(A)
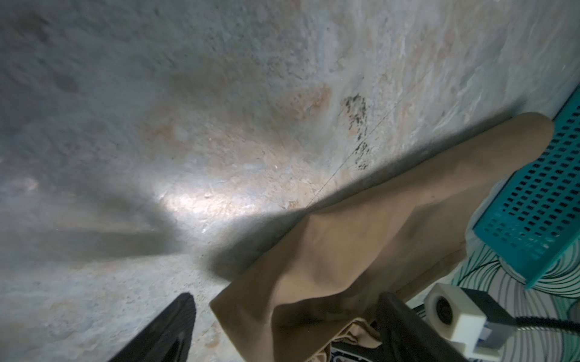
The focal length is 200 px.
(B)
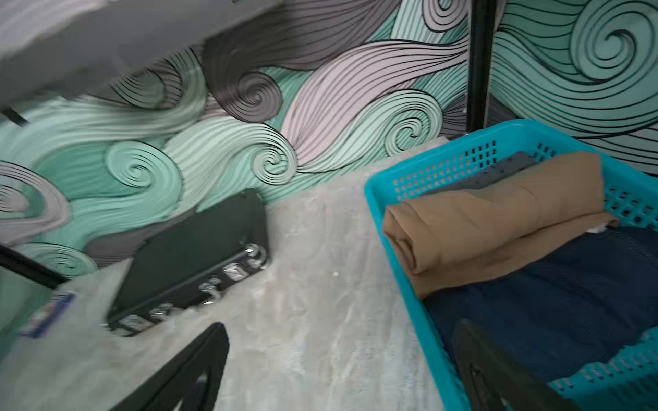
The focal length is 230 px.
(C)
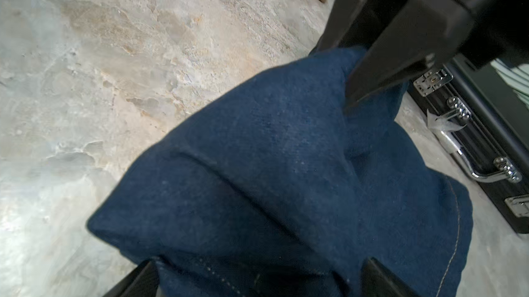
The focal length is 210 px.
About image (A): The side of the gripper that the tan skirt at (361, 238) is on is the right.
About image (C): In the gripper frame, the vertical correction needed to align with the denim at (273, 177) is 1.5 inches up.
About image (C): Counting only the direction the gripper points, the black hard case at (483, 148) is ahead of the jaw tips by 7.7 inches.
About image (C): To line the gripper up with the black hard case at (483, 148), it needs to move 12.3 inches right.
